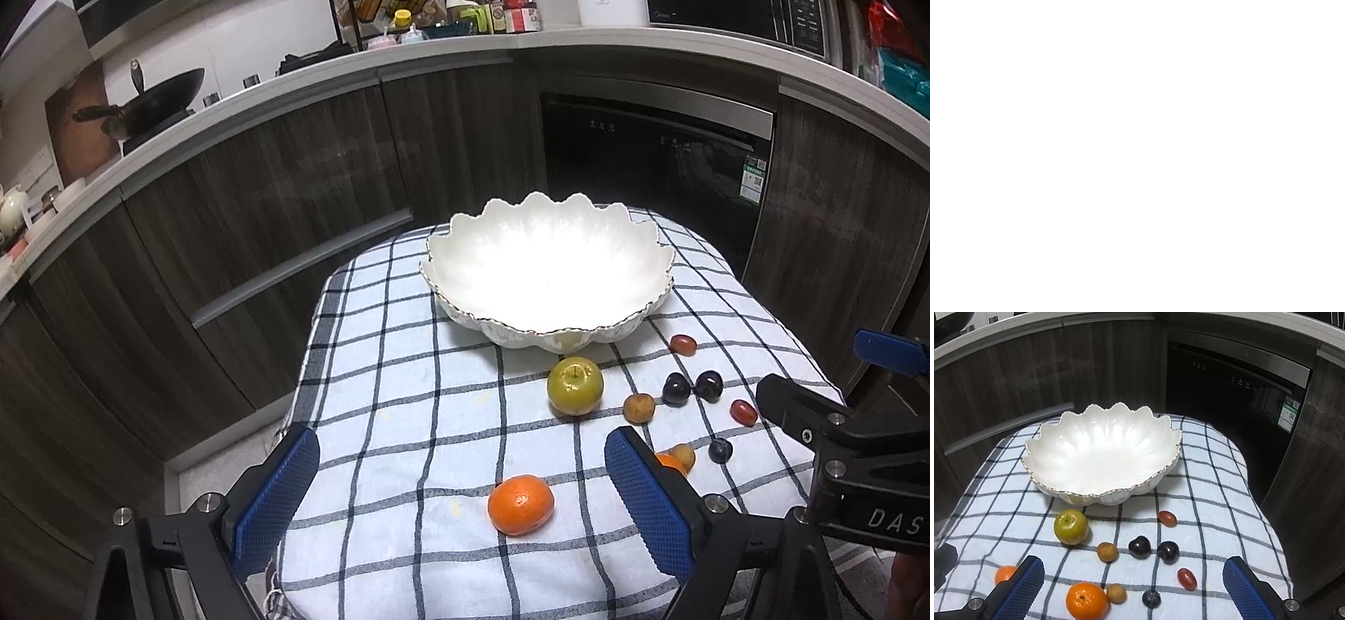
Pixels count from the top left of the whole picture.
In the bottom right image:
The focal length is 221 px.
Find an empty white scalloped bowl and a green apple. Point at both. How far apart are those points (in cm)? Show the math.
Empty white scalloped bowl: at (1058, 434), depth ≈ 43.7 cm
Green apple: at (1070, 527), depth ≈ 27.2 cm
Difference across the image ≈ 18.3 cm
Depth difference = 43.7 - 27.2 = 16.5 cm
Distance = sqrt(difference across the image^2 + depth difference^2) = sqrt(18.3^2 + 16.5^2) = 24.6 cm
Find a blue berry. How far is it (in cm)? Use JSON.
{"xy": [1151, 599], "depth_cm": 22.6}
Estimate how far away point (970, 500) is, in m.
0.353
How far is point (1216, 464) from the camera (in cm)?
40.8
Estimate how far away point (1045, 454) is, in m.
0.400
